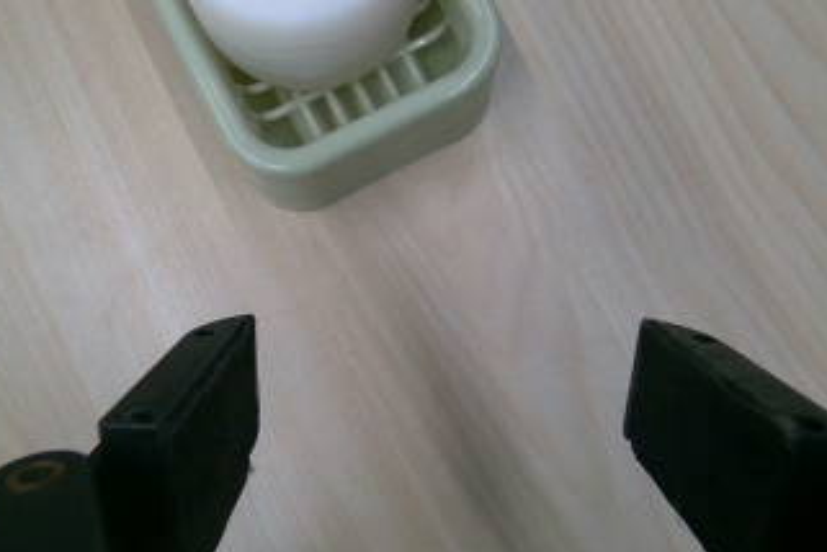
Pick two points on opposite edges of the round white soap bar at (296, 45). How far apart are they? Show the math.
Actual size ≈ 4.8 cm
Edges: (217, 45), (398, 45)
Size in pixels = 398 - 217 = 181 px
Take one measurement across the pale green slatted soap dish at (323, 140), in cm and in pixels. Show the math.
Actual size ≈ 8.1 cm
Edges: (204, 104), (485, 104)
Size in pixels = 485 - 204 = 281 px
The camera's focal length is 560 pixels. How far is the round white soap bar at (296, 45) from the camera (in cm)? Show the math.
Depth = focal length · actual size / size in pixels = 560 · 4.8 / 181 = 14.9 cm
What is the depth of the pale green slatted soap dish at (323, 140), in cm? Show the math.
Depth = focal length · actual size / size in pixels = 560 · 8.1 / 281 = 16.1 cm
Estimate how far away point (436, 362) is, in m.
0.181
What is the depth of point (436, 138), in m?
0.173
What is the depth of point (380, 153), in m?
0.163
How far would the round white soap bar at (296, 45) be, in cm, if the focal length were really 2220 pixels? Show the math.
Depth = focal length · actual size / size in pixels = 2220 · 4.8 / 181 = 58.9 cm
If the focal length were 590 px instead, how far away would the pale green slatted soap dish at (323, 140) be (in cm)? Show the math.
Depth = focal length · actual size / size in pixels = 590 · 8.1 / 281 = 17.0 cm
